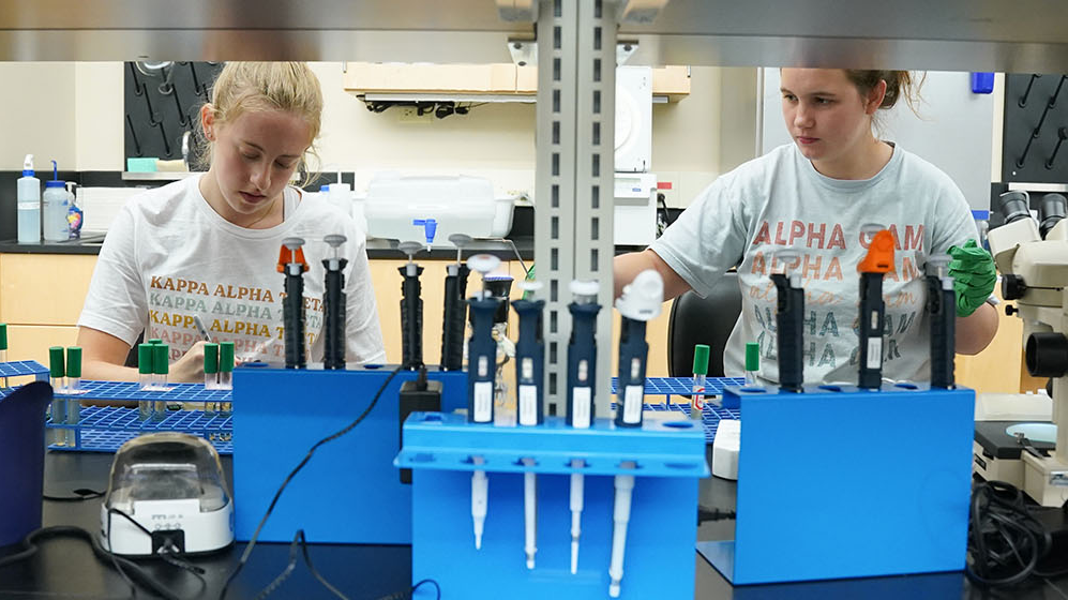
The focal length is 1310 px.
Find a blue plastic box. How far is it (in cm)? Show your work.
Position in the image: (848, 483)
Edge pixels: (697, 544), (968, 452)
Size in pixels = sqrt((968 - 697)**2 + (544 - 452)**2) = 286 px
True size ~ 26.1 cm
Depth = focal length * true size / size in pixels = 1310 * 26.1 / 286 = 119.5 cm
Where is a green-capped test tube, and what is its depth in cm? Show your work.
Position in the image: (57, 402)
Edge pixels: (56, 346), (57, 445)
Size in pixels = sqrt((57 - 56)**2 + (445 - 346)**2) = 99 px
True size ~ 12.0 cm
Depth = focal length * true size / size in pixels = 1310 * 12.0 / 99 = 158.8 cm
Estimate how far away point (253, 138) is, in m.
2.169
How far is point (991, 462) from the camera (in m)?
1.437
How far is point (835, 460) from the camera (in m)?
1.181
